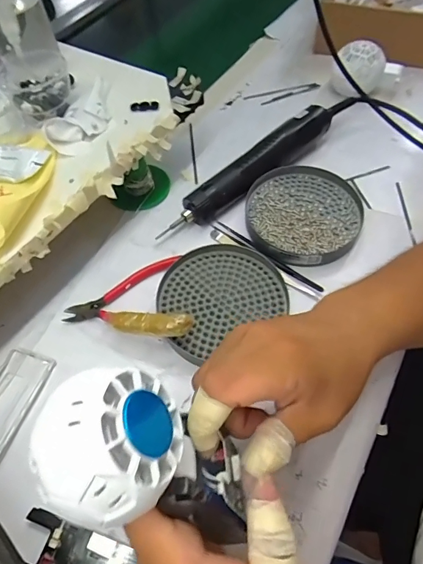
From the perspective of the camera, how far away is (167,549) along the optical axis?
19.6cm

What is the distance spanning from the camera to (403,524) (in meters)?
0.492

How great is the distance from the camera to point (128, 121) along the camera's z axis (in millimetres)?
383

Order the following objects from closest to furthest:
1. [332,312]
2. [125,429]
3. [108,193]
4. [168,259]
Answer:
[125,429] → [332,312] → [108,193] → [168,259]

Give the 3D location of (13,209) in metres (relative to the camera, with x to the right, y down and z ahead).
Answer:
(-0.143, -0.053, 0.295)

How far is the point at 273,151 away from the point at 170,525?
354mm

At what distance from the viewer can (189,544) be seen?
0.202 m

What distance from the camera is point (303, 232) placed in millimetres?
408

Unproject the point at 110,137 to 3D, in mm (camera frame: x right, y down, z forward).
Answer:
(-92, -132, 373)

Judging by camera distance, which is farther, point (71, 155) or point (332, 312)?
point (71, 155)

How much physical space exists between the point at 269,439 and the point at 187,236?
23.7cm

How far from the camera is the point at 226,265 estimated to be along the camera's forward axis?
39.2cm

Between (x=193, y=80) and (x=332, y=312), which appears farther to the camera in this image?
(x=193, y=80)

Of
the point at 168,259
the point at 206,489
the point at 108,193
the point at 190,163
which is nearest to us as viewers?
the point at 206,489

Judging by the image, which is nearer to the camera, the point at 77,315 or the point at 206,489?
the point at 206,489

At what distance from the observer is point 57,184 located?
1.123 ft

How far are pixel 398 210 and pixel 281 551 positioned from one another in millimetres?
348

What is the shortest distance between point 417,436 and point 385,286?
1.003 feet

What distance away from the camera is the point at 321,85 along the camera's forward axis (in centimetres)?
54.2

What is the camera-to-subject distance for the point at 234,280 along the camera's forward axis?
1.259 ft

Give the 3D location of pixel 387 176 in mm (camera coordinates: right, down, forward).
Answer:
(195, -118, 465)

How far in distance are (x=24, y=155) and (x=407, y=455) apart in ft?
1.723

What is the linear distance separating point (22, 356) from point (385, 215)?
1.222 ft
